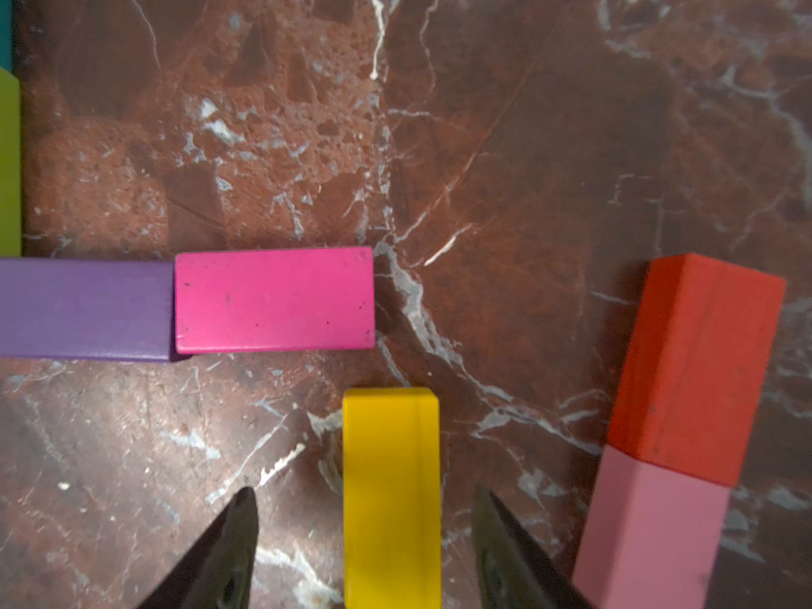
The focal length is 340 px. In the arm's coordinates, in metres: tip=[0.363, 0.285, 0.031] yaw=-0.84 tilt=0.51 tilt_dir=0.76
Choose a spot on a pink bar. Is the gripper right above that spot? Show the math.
Pink bar: pixel (651, 537)
Spot straight below the gripper: (364, 488)
Error right in the picture: about 0.083 m
Error up in the picture: about -0.012 m
Picture right, in the arm's axes = (cos(yaw), sin(yaw)) = (cos(-0.84), sin(-0.84)) = (0.667, -0.745)
Picture up, in the arm's axes = (-sin(yaw), cos(yaw)) = (0.745, 0.667)
Move = error right * picture right + error up * picture up = 0.083 * (0.667, -0.745) + (-0.012) * (0.745, 0.667) = (0.046, -0.070) m
Goal = tip + move = (0.363, 0.285) + (0.046, -0.070) = (0.409, 0.215) m
Distance to move = sqrt(0.046^2 + (-0.070)^2) = 0.084 m
Lined up (within 0.02 m)? 0.084 >= 0.02, so no
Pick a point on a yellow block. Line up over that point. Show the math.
Yellow block: pixel (391, 526)
Spot straight below the gripper: (364, 488)
Error right in the picture: about 0.008 m
Error up in the picture: about -0.010 m
Picture right, in the arm's axes = (cos(yaw), sin(yaw)) = (cos(-0.84), sin(-0.84)) = (0.667, -0.745)
Picture up, in the arm's axes = (-sin(yaw), cos(yaw)) = (0.745, 0.667)
Move = error right * picture right + error up * picture up = 0.008 * (0.667, -0.745) + (-0.010) * (0.745, 0.667) = (-0.002, -0.013) m
Goal = tip + move = (0.363, 0.285) + (-0.002, -0.013) = (0.361, 0.272) m
Distance to move = sqrt((-0.002)^2 + (-0.013)^2) = 0.013 m
Lined up already (within 0.02 m)? 0.013 < 0.02, so yes
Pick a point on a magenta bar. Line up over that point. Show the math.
Magenta bar: pixel (275, 299)
Spot straight below the gripper: (364, 488)
Error right in the picture: about -0.026 m
Error up in the picture: about 0.053 m
Picture right, in the arm's axes = (cos(yaw), sin(yaw)) = (cos(-0.84), sin(-0.84)) = (0.667, -0.745)
Picture up, in the arm's axes = (-sin(yaw), cos(yaw)) = (0.745, 0.667)
Move = error right * picture right + error up * picture up = -0.026 * (0.667, -0.745) + 0.053 * (0.745, 0.667) = (0.022, 0.055) m
Goal = tip + move = (0.363, 0.285) + (0.022, 0.055) = (0.385, 0.340) m
Distance to move = sqrt(0.022^2 + 0.055^2) = 0.059 m
Lined up already (within 0.02 m)? 0.059 >= 0.02, so no
